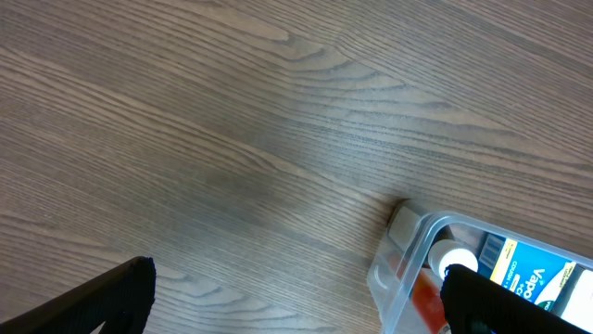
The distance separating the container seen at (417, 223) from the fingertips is 197 millimetres.
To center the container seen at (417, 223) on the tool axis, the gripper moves 104 millimetres right and 86 millimetres down.
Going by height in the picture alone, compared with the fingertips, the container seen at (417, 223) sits higher.
